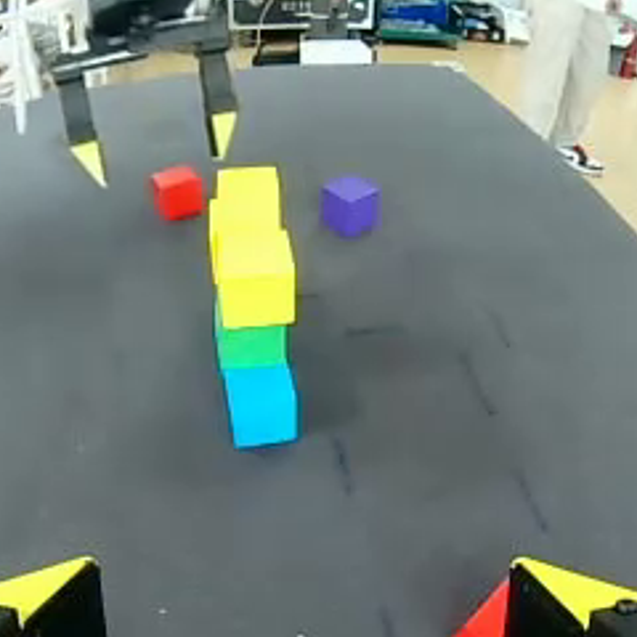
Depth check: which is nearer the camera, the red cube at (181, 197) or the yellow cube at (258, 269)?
yellow cube
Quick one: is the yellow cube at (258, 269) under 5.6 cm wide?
yes
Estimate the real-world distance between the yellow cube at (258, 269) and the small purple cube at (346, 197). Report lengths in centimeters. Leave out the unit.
18.2
